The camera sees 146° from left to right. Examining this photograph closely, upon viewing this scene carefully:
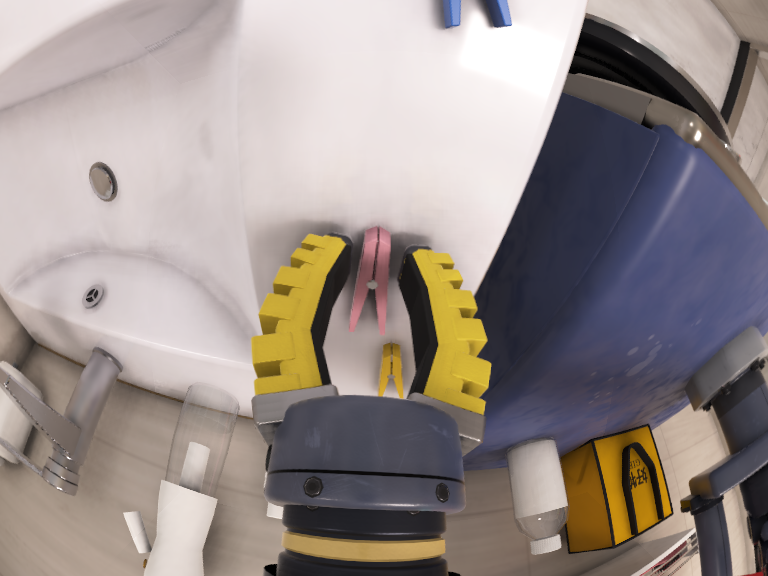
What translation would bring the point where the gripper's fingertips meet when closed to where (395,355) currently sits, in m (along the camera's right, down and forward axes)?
(0.011, 0.046, 0.066)

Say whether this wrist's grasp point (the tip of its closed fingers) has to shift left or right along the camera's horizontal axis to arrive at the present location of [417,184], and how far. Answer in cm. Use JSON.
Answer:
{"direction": "right", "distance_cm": 1.8}

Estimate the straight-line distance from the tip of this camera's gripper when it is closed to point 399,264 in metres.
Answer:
0.032

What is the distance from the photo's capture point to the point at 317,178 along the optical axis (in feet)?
0.389

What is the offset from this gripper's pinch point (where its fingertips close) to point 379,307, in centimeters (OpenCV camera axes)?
(0.1, 1.3, 3.4)

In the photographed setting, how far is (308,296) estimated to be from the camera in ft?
0.313

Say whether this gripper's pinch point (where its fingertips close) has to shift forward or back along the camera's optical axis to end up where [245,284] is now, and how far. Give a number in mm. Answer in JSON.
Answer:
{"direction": "forward", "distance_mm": 79}

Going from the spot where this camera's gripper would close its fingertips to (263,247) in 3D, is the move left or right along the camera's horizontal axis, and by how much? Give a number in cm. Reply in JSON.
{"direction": "left", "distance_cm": 5.7}

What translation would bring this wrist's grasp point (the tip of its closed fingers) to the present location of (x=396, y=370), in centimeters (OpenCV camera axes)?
(1.2, 5.9, 7.7)

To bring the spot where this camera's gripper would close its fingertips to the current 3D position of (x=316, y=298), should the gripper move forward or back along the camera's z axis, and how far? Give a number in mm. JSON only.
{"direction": "back", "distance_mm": 26}

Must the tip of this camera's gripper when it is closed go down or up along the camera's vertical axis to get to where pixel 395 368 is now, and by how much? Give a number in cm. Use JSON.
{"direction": "down", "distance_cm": 5.7}

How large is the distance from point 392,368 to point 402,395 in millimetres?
42

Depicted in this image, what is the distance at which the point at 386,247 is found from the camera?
130 millimetres

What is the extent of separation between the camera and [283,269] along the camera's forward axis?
10.2 centimetres

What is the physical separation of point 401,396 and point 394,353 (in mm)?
59

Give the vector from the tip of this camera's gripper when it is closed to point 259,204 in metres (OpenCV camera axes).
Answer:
(-0.053, -0.035, 0.004)

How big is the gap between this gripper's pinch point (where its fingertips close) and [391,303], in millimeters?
50

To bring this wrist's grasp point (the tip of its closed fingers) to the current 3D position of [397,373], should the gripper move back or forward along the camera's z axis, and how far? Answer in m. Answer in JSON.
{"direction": "forward", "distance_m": 0.080}

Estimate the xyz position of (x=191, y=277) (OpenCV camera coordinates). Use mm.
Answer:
(-199, -11, 268)
